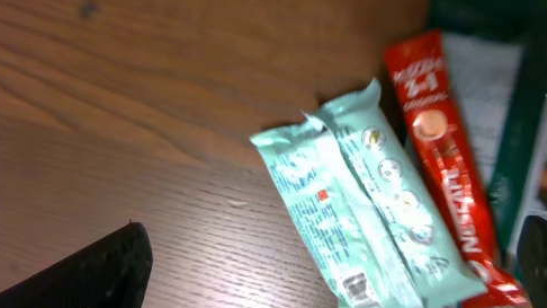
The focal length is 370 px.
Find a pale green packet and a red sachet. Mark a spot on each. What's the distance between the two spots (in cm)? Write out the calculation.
Pale green packet: pixel (447, 283), depth ≈ 19.1 cm
Red sachet: pixel (414, 58), depth ≈ 20.6 cm
Difference in the image plane ≈ 12.2 cm
Depth difference = 20.6 − 19.1 = 1.5 cm
Distance = √(difference in the image plane² + depth difference²) = √(12.2² + 1.5²) = 12.3 cm
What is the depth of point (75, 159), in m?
0.248
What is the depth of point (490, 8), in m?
0.211
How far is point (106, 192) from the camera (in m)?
0.245
